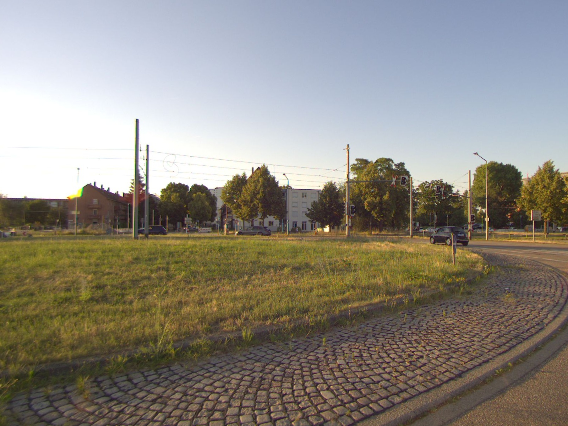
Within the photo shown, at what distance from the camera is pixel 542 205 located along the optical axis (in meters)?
44.2

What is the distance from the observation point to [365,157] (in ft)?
209

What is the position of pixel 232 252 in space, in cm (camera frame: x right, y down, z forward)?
(-187, 139, 1299)

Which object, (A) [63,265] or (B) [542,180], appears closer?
(A) [63,265]

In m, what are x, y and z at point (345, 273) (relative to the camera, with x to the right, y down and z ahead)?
(1.45, 1.35, 8.03)

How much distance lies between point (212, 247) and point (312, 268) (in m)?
6.60

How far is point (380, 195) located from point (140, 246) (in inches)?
1803

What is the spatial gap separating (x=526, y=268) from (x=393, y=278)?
6217 millimetres

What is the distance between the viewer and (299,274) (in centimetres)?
818

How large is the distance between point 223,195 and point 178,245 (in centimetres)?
5929

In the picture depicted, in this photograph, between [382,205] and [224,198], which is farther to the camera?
[224,198]

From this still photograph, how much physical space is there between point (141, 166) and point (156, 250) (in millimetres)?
17827

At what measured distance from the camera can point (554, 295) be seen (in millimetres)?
6627

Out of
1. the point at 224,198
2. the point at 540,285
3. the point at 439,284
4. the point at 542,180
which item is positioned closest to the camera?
the point at 439,284

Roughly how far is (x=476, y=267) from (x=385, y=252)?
373cm

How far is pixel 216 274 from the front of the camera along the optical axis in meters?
7.93

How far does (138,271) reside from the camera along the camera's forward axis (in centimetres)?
808

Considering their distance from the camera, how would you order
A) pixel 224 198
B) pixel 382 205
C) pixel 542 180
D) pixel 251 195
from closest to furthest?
pixel 542 180 → pixel 382 205 → pixel 251 195 → pixel 224 198

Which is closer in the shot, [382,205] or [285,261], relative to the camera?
[285,261]

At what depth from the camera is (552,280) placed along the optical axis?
27.2ft

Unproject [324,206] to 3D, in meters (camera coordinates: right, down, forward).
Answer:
(7.97, -1.24, 67.41)

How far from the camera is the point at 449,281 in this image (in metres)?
7.47

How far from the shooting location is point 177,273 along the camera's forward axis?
791 centimetres
